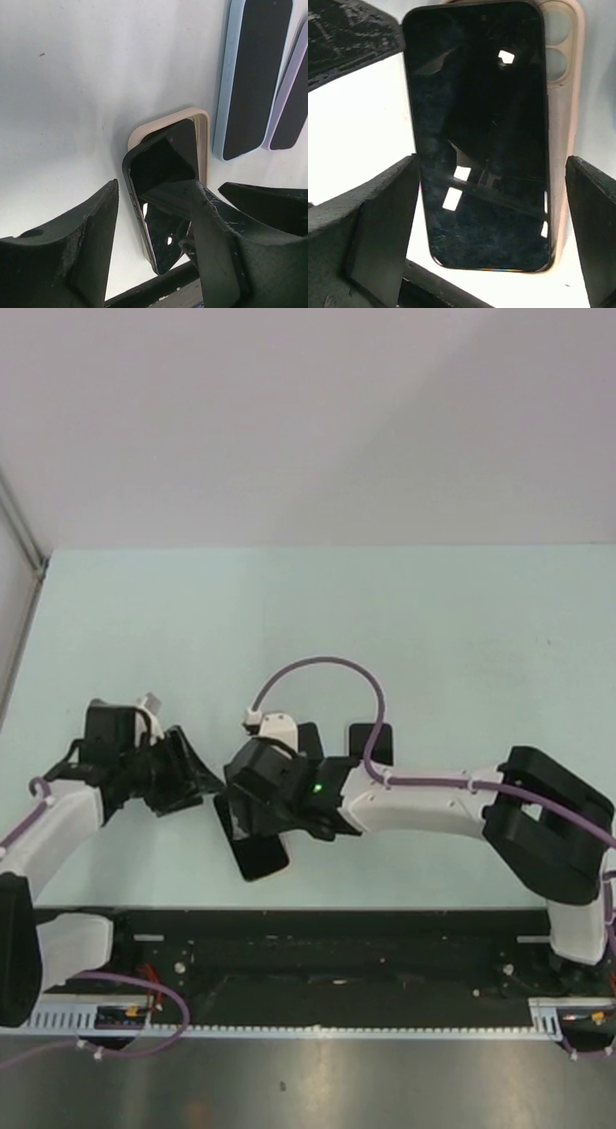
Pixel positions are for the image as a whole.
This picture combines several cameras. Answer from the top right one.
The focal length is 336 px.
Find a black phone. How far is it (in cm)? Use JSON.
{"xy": [478, 133], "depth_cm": 17.5}
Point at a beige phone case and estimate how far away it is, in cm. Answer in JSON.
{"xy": [564, 81], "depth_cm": 16.9}
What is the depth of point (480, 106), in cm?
17.1
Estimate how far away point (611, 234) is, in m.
0.09
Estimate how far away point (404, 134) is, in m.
0.21
